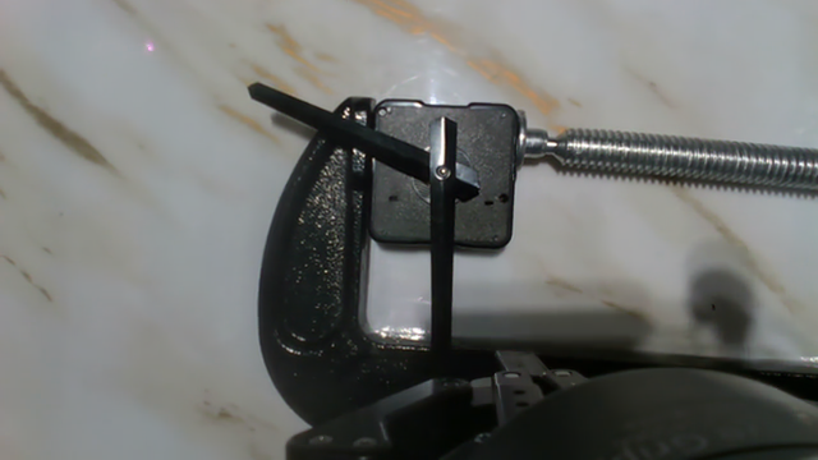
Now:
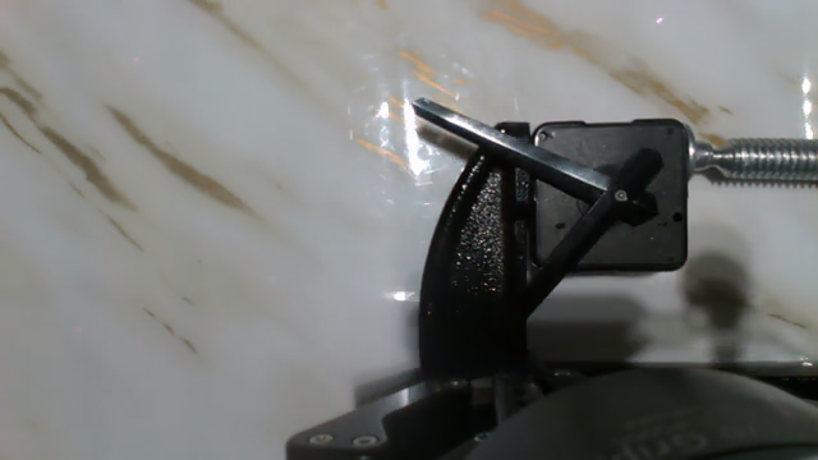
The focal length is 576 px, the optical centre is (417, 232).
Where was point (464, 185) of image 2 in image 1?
[314, 151]
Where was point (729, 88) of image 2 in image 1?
[579, 82]
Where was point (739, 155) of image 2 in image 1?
[571, 144]
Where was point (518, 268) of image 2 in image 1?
[354, 236]
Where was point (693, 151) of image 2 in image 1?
[523, 136]
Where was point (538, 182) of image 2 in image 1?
[375, 155]
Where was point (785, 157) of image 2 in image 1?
[615, 148]
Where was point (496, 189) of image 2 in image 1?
[341, 161]
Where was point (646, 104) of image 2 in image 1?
[499, 91]
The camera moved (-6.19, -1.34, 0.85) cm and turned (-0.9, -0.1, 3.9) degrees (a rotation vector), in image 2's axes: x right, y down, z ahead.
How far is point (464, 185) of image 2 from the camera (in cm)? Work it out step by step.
In image 1: (314, 151)
Lens distortion: small
Corrected for the turn = (314, 151) rotated by (0.9, 0.1, -3.9) degrees = (309, 149)
Disparity in x = 309 − 464 = -155 px
Pixels from centre = 309 − 417 = -108 px
Depth = (focal length × move right − pixels from centre × move ahead) / disparity = (576 × (-6.19) − (-108) × 0.85) / (-155) = (-3565.44 − (-91.8)) / (-155) = -3473.64 / (-155) = 22.4 cm
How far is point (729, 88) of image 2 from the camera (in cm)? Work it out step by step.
In image 1: (579, 82)
Lens distortion: small
Corrected for the turn = (579, 82) rotated by (0.9, 0.1, -3.9) degrees = (570, 61)
Disparity in x = 570 − 729 = -159 px
Pixels from centre = 570 − 417 = 153 px
Depth = (focal length × move right − pixels from centre × move ahead) / disparity = (576 × (-6.19) − 153 × 0.85) / (-159) = (-3565.44 − 130.05) / (-159) = -3695.49 / (-159) = 23.2 cm
